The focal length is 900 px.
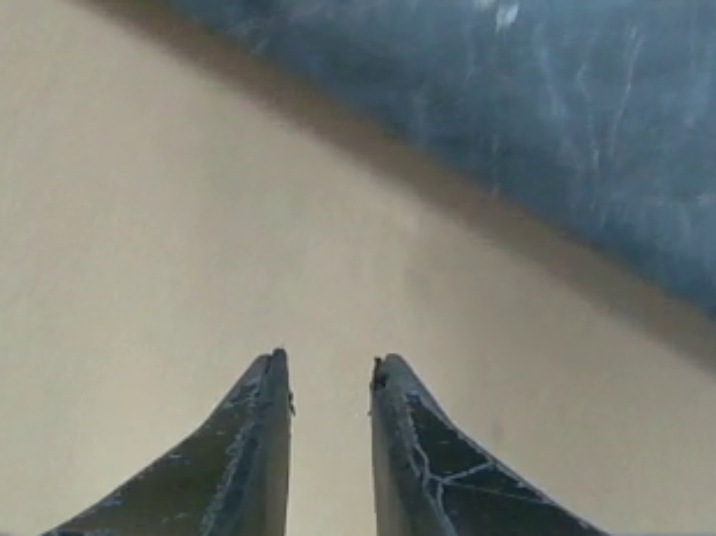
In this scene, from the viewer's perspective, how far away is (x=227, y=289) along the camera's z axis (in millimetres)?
198

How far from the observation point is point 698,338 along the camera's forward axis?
8.11 inches

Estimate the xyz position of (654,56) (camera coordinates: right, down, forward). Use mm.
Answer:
(75, -54, 231)

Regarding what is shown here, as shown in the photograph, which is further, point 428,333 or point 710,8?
point 710,8

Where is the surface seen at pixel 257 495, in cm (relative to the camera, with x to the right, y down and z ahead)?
(-1.0, 2.2, 8.9)

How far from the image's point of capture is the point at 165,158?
19.4 centimetres

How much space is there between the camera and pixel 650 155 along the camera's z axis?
23.6 cm

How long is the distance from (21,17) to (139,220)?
0.051 m

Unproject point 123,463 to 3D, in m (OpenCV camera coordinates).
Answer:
(-0.056, 0.046, 0.212)

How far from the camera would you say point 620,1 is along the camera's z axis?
22.9cm

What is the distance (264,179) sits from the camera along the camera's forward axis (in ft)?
0.629

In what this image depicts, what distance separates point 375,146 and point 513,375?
0.063 m

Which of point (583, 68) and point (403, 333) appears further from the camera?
point (583, 68)

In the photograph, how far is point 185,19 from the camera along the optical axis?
0.799 feet

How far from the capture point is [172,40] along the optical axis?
0.653 ft

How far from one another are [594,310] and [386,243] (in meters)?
0.045

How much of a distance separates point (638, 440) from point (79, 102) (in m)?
0.140

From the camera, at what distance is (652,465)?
0.190 metres

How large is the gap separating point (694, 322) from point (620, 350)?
0.153 ft

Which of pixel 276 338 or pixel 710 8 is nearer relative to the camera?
pixel 276 338

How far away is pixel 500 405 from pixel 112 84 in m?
0.108
